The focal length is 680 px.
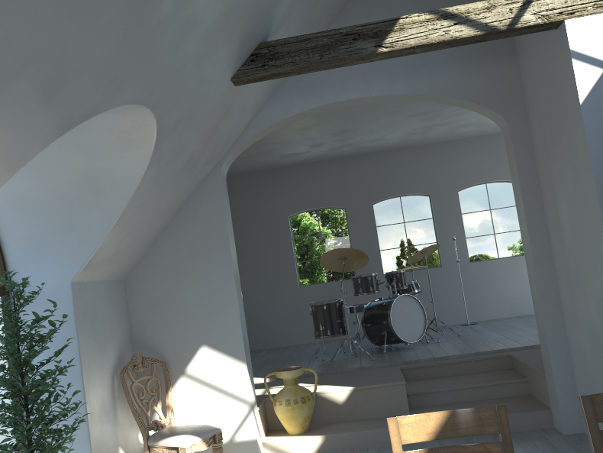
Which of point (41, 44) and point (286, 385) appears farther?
point (286, 385)

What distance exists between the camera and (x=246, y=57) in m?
4.88

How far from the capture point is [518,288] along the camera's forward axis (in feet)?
35.8

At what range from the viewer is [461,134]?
35.0 ft

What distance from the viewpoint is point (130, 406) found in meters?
5.54

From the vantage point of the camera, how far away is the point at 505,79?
19.7ft

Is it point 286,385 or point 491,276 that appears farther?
point 491,276

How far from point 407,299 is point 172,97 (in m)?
5.39

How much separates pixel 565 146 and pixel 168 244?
3417 millimetres

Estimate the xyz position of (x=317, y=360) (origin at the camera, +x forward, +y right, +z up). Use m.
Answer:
(8.82, 0.20, -1.73)

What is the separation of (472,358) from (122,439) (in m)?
3.86

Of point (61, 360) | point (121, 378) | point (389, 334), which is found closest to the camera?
point (61, 360)

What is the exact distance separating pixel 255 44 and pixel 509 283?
741cm

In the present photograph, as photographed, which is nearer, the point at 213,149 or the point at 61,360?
the point at 61,360

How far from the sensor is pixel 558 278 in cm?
582

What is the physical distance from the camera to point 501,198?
36.5 ft

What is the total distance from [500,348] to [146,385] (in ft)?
13.1

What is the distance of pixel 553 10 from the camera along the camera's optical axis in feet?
15.6

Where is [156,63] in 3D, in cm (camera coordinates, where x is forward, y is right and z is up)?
(373, -81, 91)

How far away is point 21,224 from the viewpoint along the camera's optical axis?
16.2ft

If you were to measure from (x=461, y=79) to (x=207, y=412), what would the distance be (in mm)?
3705

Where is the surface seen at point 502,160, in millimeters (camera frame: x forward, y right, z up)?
(11045, 3226, 1056)

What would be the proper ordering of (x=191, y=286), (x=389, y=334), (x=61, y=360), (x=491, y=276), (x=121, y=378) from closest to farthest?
1. (x=61, y=360)
2. (x=121, y=378)
3. (x=191, y=286)
4. (x=389, y=334)
5. (x=491, y=276)
